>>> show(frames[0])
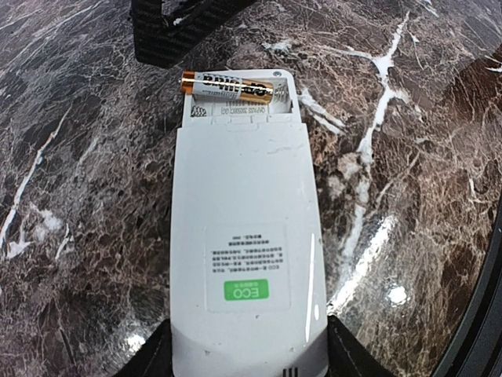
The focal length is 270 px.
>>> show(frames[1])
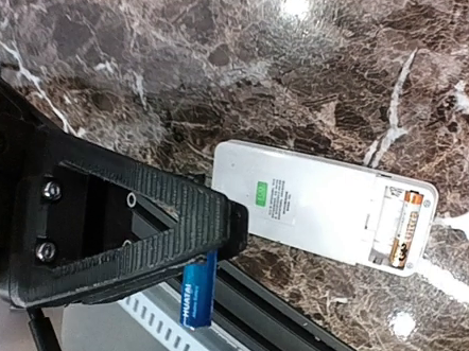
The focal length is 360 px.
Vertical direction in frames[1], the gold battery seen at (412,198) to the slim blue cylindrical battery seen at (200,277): down.
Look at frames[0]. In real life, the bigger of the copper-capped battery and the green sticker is the copper-capped battery.
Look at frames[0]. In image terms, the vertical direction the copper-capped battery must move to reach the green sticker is down.
